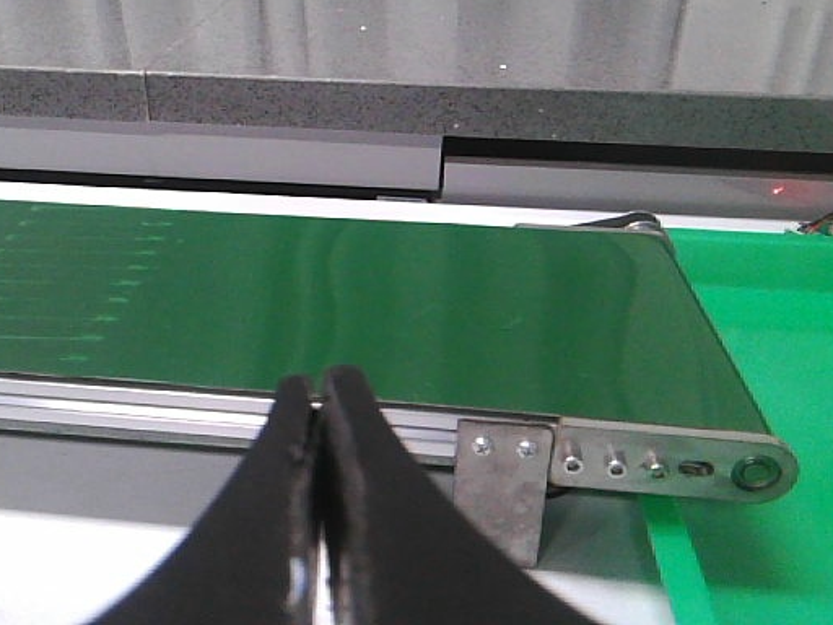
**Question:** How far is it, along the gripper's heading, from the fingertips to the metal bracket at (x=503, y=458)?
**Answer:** 5.8 in

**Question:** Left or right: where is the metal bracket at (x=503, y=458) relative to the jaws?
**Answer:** right

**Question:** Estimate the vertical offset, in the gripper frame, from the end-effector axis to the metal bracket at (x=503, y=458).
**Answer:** down 4.6 in

